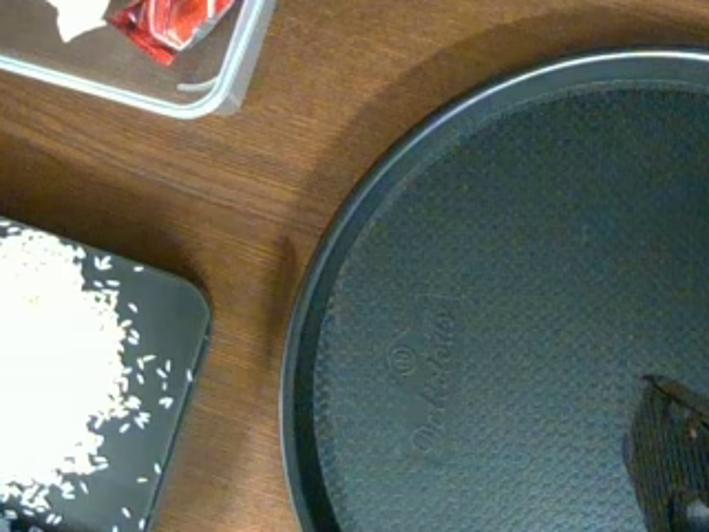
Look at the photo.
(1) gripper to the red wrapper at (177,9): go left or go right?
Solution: left
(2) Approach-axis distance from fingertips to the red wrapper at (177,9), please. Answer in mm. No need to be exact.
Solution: 302
